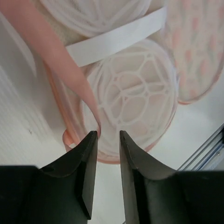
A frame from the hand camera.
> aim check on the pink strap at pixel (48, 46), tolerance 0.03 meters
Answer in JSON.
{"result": false}
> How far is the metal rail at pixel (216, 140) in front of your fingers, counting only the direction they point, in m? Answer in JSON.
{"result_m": 0.174}
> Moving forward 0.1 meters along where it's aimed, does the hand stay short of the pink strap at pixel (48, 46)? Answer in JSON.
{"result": false}
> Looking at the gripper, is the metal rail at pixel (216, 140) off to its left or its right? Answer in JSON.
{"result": "right"}
